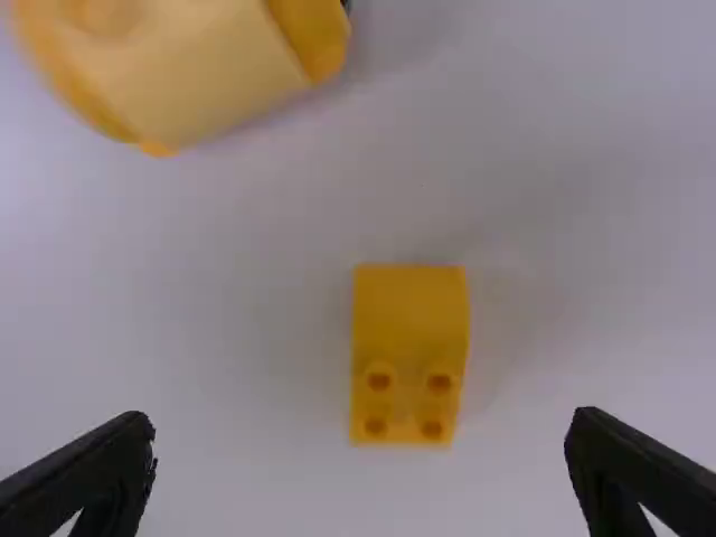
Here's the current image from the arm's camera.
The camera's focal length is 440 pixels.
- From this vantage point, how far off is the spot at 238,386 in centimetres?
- About 15.0 centimeters
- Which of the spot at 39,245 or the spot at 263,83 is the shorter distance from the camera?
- The spot at 263,83
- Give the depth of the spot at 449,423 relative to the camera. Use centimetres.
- About 12.6 centimeters
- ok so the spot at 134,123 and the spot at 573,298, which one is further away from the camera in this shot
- The spot at 573,298
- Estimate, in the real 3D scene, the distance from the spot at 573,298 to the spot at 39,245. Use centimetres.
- About 16.0 centimeters
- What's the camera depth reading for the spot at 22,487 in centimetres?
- About 6.2 centimeters
